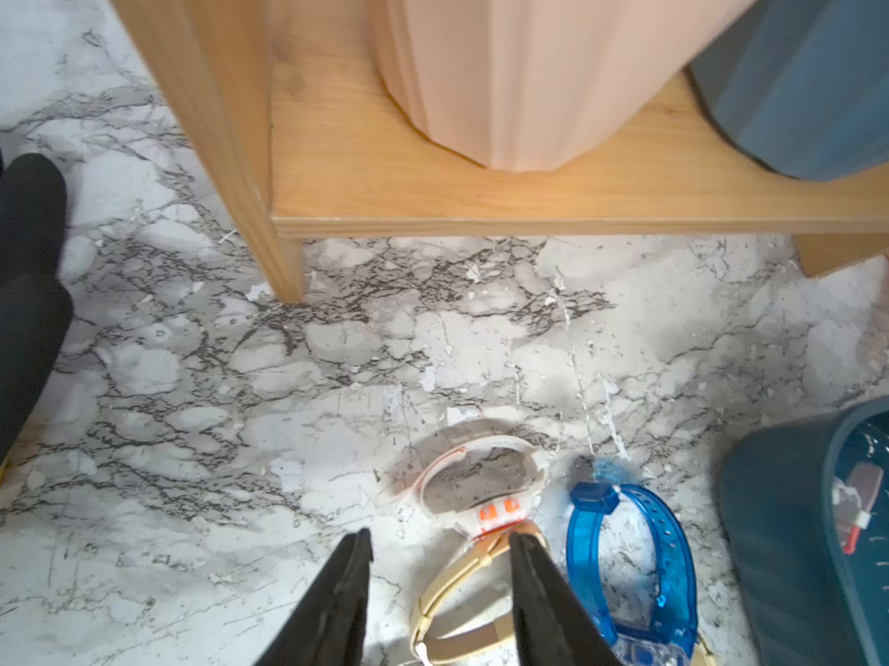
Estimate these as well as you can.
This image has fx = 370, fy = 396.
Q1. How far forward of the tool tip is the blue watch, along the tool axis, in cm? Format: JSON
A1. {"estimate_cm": 3.2}

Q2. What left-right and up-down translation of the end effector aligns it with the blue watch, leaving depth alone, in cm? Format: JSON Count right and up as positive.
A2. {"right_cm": 10.4, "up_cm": -10.7}

